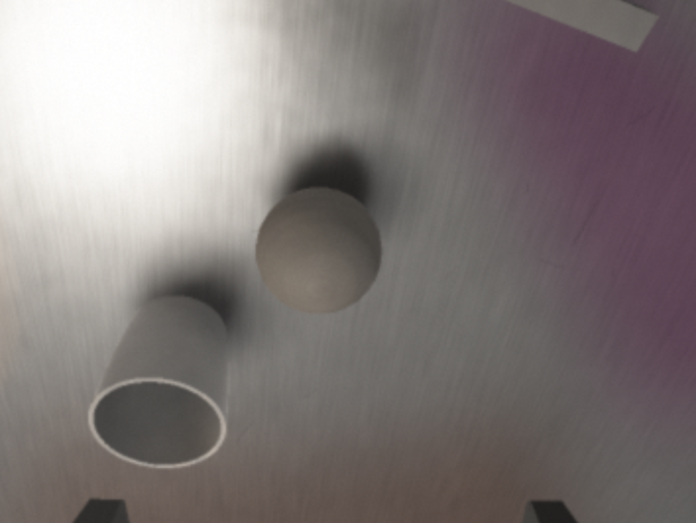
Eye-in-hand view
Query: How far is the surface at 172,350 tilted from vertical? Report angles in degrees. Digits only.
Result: 4
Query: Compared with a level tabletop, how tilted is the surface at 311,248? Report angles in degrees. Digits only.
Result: 38
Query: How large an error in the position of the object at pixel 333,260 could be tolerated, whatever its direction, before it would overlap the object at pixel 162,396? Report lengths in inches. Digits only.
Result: 1.4
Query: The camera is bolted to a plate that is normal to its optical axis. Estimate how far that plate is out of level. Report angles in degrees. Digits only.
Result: 36
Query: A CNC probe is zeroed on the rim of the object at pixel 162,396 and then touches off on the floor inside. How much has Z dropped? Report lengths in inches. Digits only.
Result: 1.8
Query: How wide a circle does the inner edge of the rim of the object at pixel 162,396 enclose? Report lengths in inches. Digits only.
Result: 1.8
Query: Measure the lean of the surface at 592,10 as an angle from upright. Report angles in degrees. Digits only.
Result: 90
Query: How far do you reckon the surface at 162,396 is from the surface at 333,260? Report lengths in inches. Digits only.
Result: 4.3
